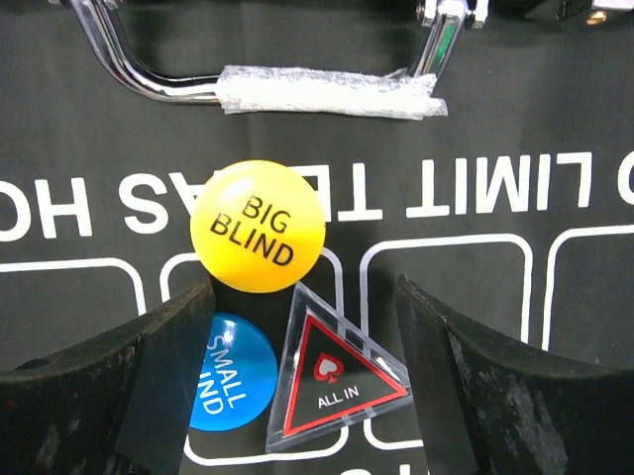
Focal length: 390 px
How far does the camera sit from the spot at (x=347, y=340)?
About 6.3 inches
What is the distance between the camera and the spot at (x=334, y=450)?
About 6.7 inches
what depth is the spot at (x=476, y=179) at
About 6.0 inches
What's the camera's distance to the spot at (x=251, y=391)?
About 6.2 inches
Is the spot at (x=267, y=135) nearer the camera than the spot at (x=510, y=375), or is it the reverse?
The spot at (x=510, y=375)
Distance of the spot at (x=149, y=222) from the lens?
About 5.8 inches
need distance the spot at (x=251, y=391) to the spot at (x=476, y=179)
About 4.9 inches
